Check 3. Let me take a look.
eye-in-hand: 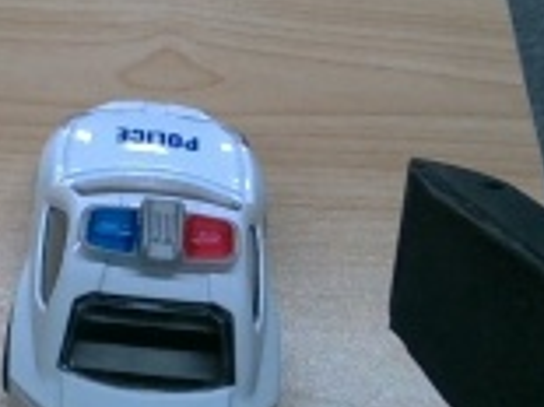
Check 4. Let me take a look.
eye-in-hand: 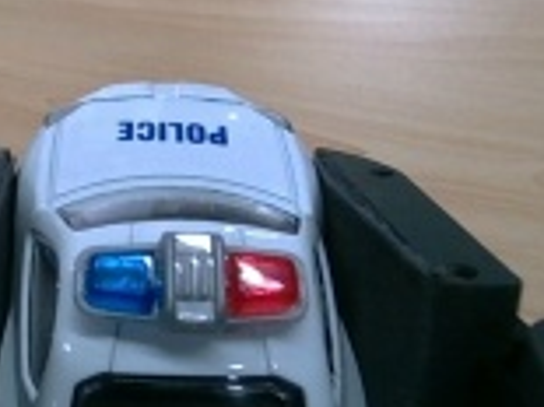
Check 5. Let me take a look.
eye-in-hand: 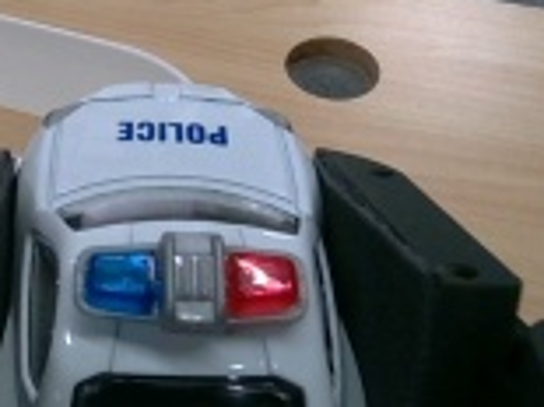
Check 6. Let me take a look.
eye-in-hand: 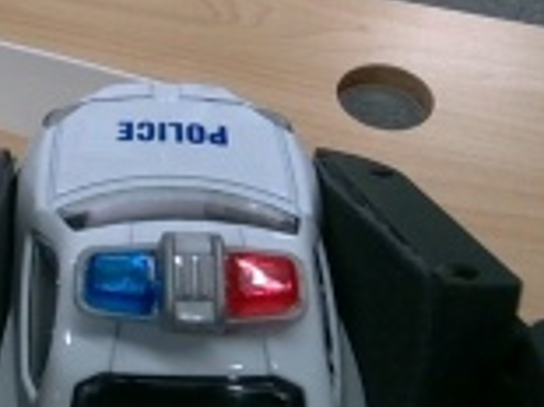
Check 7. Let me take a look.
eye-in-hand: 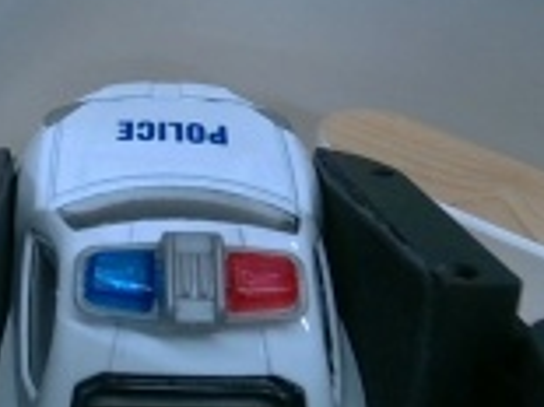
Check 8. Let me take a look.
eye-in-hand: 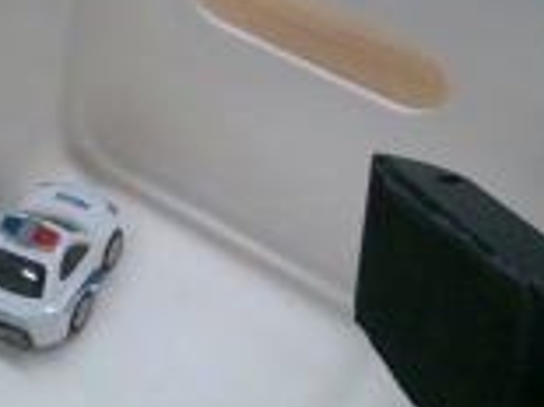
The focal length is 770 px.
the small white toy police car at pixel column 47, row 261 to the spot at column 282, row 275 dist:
9.3 cm.
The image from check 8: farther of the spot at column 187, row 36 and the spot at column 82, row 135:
The spot at column 82, row 135.
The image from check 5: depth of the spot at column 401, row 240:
8.3 cm.
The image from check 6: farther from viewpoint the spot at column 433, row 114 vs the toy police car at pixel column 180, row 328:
The spot at column 433, row 114.
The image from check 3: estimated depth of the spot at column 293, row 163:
15.9 cm.
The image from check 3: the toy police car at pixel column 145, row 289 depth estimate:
10.3 cm.
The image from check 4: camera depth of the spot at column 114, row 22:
34.9 cm.
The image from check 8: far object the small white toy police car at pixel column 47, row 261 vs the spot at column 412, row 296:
The small white toy police car at pixel column 47, row 261.
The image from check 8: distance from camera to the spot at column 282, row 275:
29.9 cm.
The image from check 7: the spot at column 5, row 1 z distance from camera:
9.4 cm.
